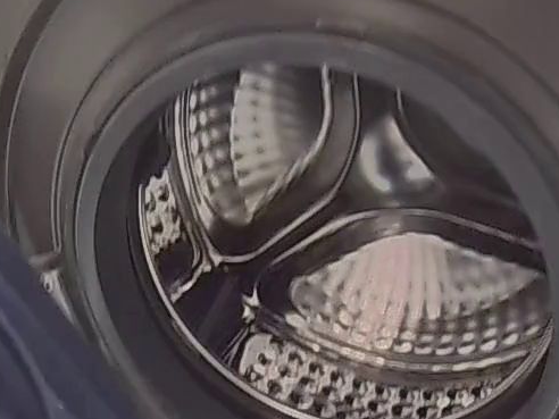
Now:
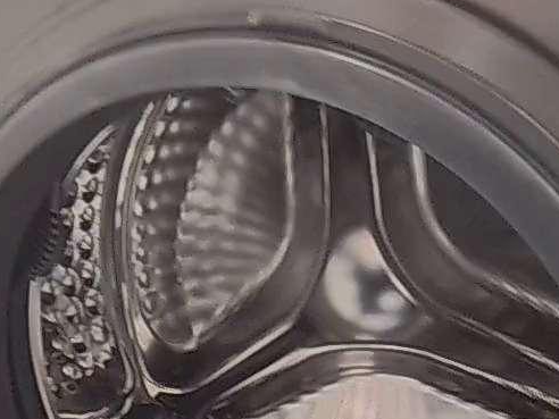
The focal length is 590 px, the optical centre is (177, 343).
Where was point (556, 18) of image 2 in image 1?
[496, 22]
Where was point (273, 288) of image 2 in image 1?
[312, 173]
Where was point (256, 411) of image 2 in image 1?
[305, 271]
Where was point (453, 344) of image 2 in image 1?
[466, 208]
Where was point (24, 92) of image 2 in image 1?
[153, 63]
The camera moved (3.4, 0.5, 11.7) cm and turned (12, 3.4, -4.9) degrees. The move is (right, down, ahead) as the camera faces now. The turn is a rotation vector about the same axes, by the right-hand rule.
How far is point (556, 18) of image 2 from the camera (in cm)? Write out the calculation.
In image 1: (496, 22)
Lens distortion: too large to triangulate
Estimated depth ≈ 11.8 cm
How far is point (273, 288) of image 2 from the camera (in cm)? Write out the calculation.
In image 1: (312, 173)
Lens distortion: too large to triangulate
Estimated depth ≈ 48.7 cm
